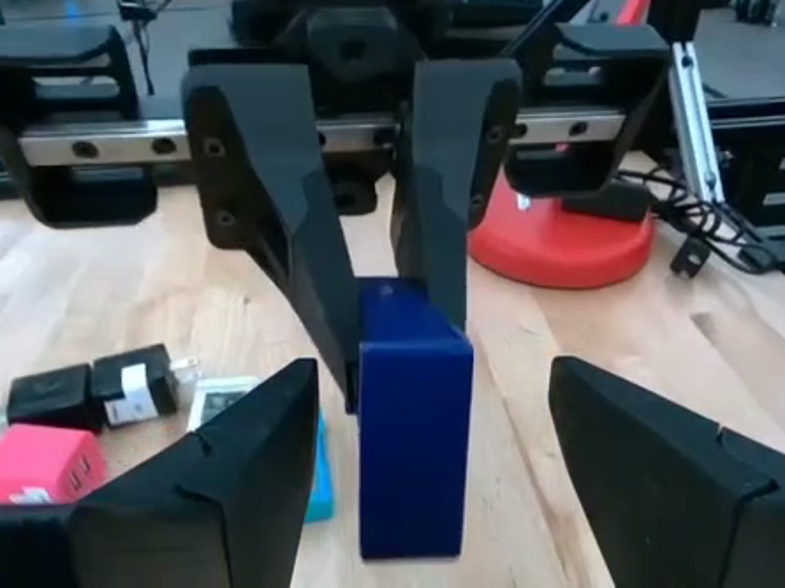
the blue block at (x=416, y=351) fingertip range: 3 cm
